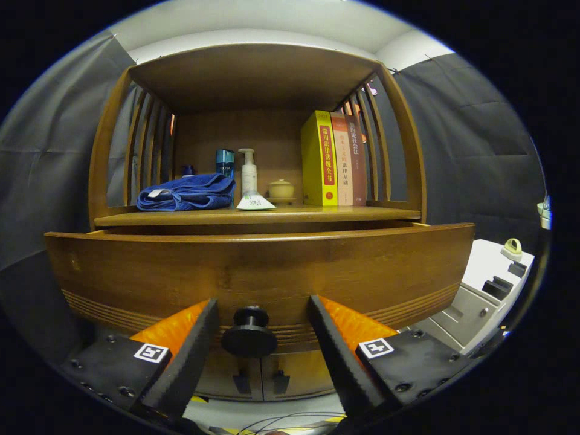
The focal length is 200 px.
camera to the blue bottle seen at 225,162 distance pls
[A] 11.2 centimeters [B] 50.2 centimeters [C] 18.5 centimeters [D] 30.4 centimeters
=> [B]
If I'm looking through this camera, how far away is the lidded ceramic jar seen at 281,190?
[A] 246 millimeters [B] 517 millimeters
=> [B]
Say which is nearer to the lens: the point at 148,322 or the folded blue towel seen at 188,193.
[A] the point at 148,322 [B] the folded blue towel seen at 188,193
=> [A]
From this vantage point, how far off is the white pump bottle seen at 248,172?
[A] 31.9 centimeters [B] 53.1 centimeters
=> [B]
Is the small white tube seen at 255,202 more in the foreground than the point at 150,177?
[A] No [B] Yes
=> [B]
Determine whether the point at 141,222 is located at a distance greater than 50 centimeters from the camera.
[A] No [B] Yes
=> [A]
